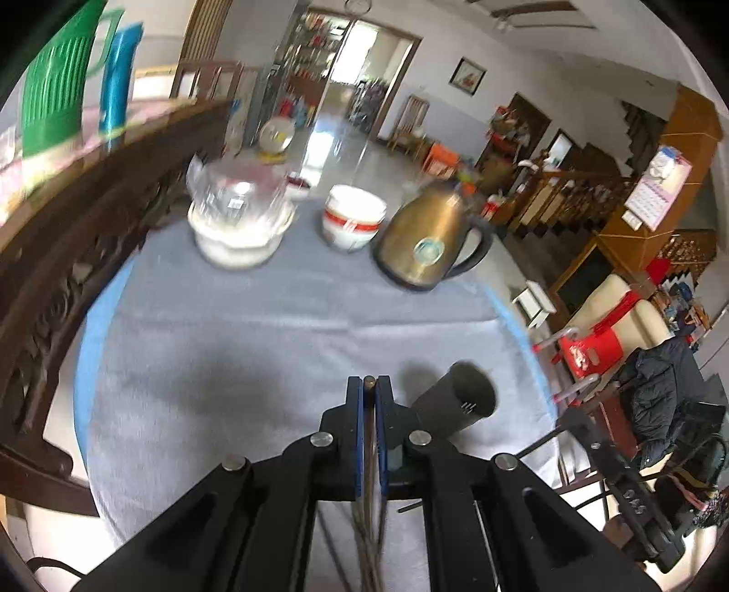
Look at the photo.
How far does the camera sit from the bronze kettle near column 426, row 243?
(A) 99.9 centimeters
(B) 48.4 centimeters
B
The point at column 329, row 310 is further than the grey cloth near column 255, row 346 by how much?
(A) 24.7 centimeters
(B) 5.4 centimeters
(C) 8.9 centimeters
(D) 14.9 centimeters
C
Depth reading at the point at column 277, row 383?
(A) 21.0 centimeters
(B) 52.4 centimeters
(C) 33.2 centimeters
(D) 82.9 centimeters
C
Find the depth of the point at column 286, row 129.
(A) 200.0 centimeters
(B) 139.3 centimeters
(C) 97.0 centimeters
A
